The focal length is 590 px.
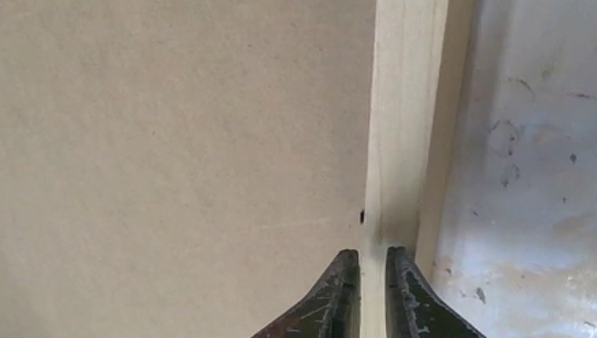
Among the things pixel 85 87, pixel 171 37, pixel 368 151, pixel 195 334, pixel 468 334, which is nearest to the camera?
pixel 468 334

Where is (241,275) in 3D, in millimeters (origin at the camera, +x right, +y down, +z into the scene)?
(-19, 38, 214)

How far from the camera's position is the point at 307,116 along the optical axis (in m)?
0.158

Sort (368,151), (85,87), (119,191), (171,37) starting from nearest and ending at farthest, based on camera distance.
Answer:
1. (368,151)
2. (171,37)
3. (85,87)
4. (119,191)

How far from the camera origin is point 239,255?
0.208m

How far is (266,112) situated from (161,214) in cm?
7.7

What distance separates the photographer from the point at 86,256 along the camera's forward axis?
0.904 ft

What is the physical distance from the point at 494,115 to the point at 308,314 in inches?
2.47

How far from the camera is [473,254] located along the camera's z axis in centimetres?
15.3

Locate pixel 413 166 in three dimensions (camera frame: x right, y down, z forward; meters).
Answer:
(0.028, -0.001, 0.142)

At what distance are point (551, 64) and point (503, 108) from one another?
0.015 metres

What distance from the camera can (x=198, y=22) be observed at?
162 mm

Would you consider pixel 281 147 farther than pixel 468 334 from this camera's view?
Yes

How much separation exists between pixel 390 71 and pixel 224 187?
7.9 cm

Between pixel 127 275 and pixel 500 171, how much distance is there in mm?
181

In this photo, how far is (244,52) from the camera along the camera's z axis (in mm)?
159

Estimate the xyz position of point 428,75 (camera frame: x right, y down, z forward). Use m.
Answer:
(0.029, -0.021, 0.128)

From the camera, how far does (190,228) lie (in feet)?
0.709

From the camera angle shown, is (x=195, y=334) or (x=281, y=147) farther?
(x=195, y=334)

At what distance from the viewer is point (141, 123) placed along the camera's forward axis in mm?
200

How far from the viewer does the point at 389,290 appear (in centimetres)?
12.9

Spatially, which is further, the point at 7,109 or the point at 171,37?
the point at 7,109

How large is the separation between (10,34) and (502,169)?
0.172m
